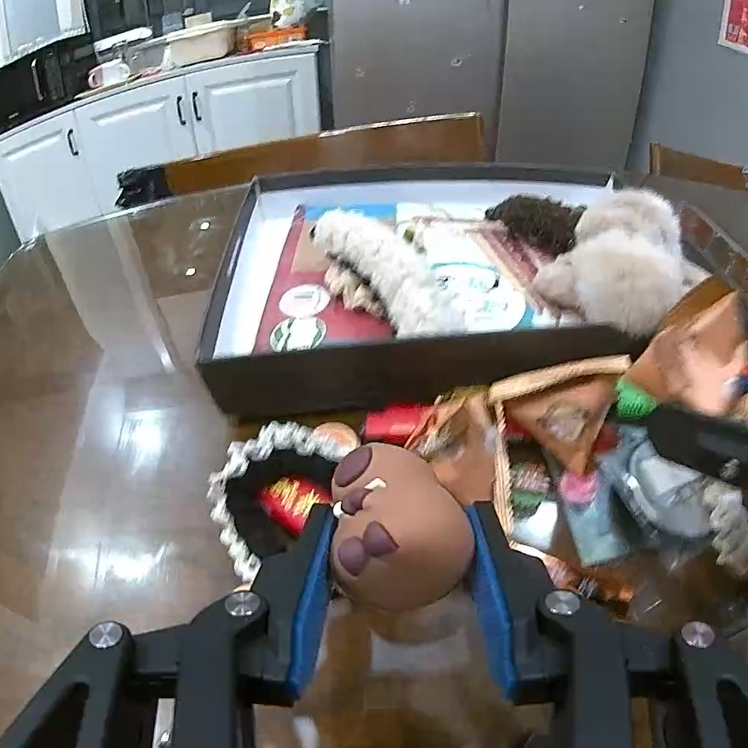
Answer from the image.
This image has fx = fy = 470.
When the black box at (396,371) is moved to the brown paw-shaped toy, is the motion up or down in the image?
down

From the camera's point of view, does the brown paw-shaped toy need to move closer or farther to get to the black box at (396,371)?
farther

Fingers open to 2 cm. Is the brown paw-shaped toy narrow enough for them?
no

